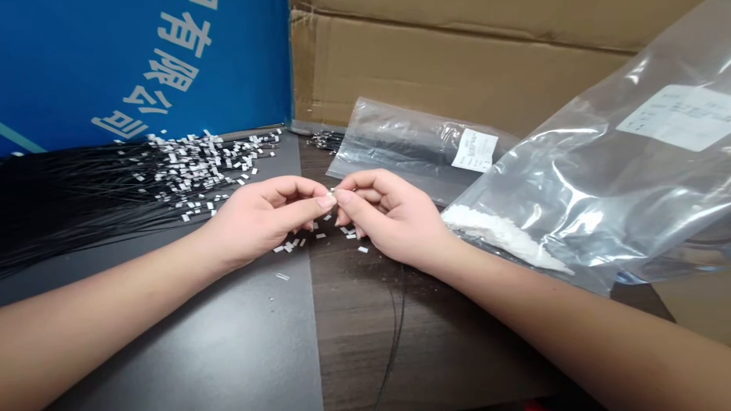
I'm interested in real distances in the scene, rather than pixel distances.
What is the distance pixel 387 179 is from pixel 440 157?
172 mm

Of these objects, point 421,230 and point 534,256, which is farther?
point 534,256

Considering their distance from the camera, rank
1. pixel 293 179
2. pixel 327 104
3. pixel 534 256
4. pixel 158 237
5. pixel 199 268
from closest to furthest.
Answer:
1. pixel 199 268
2. pixel 293 179
3. pixel 158 237
4. pixel 534 256
5. pixel 327 104

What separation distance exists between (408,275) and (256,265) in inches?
6.26

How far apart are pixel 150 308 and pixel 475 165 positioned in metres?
0.40

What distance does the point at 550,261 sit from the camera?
0.972 ft

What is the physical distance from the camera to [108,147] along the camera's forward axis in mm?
262

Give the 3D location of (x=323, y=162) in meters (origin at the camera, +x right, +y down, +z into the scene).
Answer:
(-0.064, -0.084, 0.367)

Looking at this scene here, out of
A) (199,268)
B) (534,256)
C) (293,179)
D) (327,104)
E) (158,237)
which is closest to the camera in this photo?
(199,268)

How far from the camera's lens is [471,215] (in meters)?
0.32

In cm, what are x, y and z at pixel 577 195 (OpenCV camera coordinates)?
(22.2, -1.3, 29.5)

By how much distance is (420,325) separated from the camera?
234mm

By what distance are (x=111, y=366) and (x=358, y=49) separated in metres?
0.46

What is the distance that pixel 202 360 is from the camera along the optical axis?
0.18 m

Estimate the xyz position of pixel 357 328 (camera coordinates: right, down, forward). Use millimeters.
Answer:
(-8, 146, 217)

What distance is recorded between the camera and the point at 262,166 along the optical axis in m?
0.34

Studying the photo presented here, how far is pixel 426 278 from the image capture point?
265mm

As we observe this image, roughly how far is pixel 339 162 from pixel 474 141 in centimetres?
18.8

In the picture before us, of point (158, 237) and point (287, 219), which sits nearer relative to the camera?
point (287, 219)

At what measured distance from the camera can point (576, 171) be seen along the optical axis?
30.0 centimetres

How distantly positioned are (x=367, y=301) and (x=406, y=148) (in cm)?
26.4

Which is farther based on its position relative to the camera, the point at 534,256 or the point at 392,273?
the point at 534,256

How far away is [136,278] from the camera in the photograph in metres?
0.16
